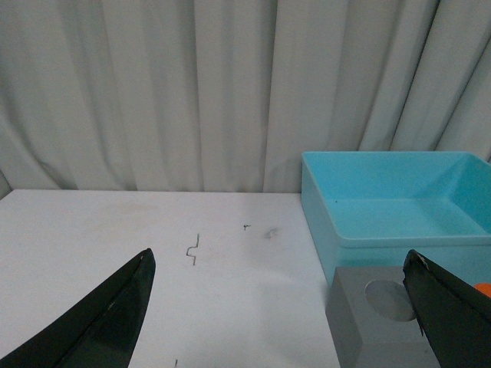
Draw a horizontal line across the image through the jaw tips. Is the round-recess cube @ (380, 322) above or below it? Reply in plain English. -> In the image, the round-recess cube @ (380, 322) is below the jaw tips.
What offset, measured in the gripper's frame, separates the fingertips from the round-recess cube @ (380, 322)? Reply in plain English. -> Go 0.114 metres to the right, 0.173 metres down and 0.100 metres forward.
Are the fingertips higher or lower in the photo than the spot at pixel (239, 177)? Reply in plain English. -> The fingertips are lower in the photo.
